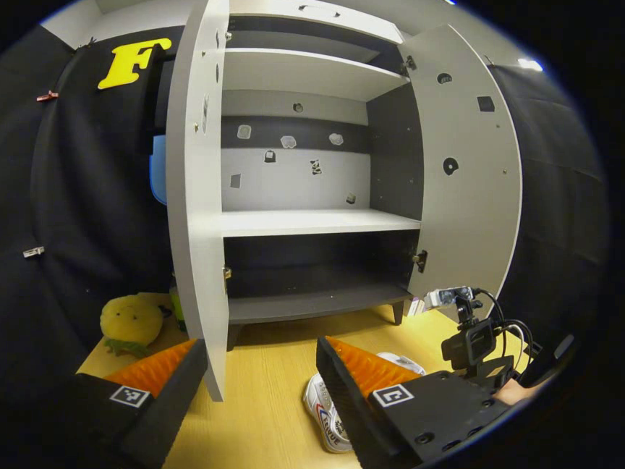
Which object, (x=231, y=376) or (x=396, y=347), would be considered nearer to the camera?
(x=231, y=376)

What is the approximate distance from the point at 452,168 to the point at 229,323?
59.2 centimetres

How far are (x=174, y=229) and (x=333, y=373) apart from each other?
0.485 feet

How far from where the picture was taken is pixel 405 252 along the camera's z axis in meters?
0.587

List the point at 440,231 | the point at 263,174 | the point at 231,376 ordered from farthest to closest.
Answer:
the point at 263,174 > the point at 440,231 > the point at 231,376

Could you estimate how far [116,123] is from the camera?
49.2cm

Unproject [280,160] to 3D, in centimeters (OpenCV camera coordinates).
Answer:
(-8.7, -24.9, 64.7)

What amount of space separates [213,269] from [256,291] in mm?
295

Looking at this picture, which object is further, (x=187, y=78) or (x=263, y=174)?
(x=263, y=174)

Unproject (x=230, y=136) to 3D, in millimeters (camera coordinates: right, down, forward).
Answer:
(-224, -327, 585)

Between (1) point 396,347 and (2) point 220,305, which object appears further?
(1) point 396,347

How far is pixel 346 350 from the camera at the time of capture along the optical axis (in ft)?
0.417

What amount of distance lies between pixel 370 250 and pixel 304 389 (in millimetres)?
512

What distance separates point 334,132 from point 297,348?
0.709m

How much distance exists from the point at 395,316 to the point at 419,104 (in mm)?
635

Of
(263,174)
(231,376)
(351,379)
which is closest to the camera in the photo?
(351,379)

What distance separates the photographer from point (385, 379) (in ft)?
0.301

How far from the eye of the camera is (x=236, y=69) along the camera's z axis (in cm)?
42.5

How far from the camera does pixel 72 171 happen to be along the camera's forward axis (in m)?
0.454

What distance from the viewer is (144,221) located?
614 millimetres

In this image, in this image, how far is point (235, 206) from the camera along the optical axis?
64.0 centimetres

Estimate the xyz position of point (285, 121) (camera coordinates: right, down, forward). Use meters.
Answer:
(-0.065, -0.386, 0.623)

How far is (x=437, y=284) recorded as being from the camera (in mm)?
470
